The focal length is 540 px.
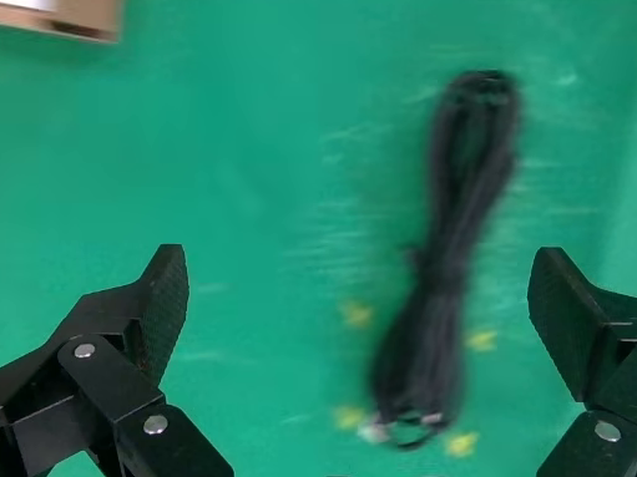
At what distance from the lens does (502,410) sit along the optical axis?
0.947 ft

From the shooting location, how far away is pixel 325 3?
0.854ft

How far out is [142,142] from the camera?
302mm

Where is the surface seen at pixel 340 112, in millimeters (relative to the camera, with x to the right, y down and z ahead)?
(11, -63, 271)

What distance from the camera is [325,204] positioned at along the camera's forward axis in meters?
0.285

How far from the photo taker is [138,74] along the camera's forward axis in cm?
29.3

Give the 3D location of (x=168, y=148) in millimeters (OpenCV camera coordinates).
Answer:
(-82, -50, 299)

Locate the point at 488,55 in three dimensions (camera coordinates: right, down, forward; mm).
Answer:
(79, -85, 249)

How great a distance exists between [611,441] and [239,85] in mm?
243

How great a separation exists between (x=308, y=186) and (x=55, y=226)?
0.162 meters

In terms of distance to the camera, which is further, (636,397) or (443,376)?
(443,376)

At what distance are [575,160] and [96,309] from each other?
0.720 feet

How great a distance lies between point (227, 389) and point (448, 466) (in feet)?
0.445

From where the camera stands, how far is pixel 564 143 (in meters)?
0.250

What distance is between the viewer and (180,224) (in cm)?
30.9

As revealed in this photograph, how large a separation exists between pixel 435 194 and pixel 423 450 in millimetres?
146

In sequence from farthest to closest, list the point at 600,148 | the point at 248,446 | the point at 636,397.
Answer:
the point at 248,446 → the point at 600,148 → the point at 636,397

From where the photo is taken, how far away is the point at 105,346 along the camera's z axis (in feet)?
0.352

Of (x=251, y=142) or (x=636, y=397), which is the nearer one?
(x=636, y=397)

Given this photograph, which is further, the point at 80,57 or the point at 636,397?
the point at 80,57

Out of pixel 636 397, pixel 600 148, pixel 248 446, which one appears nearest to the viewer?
pixel 636 397

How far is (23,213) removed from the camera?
33.3 cm

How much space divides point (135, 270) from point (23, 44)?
0.469 ft
